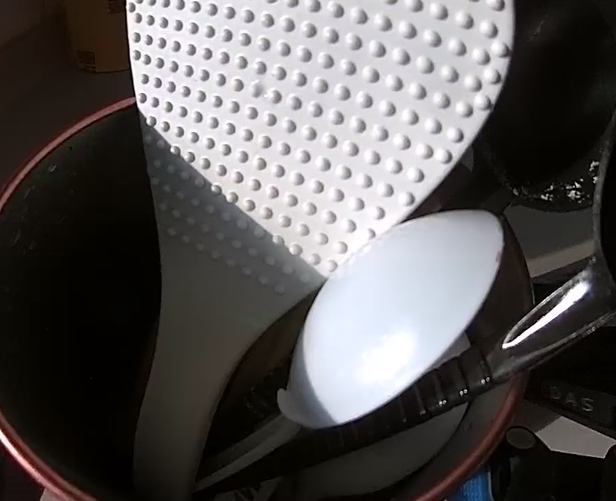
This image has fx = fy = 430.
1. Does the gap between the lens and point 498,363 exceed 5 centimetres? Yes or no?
Yes
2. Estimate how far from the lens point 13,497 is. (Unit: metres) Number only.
0.06
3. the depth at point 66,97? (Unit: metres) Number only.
0.29
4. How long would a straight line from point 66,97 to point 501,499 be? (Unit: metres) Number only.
0.36
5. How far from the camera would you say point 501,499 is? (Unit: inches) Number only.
3
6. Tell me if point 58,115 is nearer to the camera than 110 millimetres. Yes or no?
No
